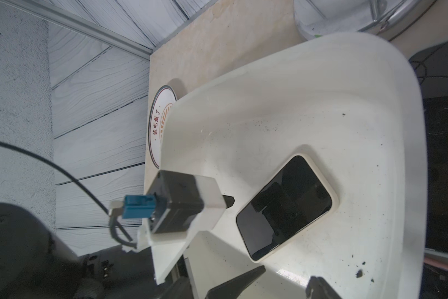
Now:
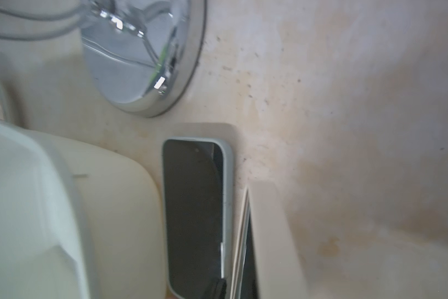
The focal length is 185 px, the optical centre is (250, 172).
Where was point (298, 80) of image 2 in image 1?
out of view
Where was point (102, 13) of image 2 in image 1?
out of view
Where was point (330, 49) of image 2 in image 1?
out of view
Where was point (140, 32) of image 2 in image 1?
out of view
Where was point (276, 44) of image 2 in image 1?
out of view
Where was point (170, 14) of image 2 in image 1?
out of view
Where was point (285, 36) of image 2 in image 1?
out of view
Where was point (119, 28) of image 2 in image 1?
out of view
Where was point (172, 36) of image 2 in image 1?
out of view
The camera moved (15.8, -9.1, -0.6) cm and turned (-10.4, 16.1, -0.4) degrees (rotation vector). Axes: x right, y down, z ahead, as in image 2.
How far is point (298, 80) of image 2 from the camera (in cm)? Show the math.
Match in image 1: out of view, so can't triangulate
Depth ≈ 11.7 cm
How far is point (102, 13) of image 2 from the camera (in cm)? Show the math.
Match in image 1: out of view, so can't triangulate
Depth ≈ 14.5 cm
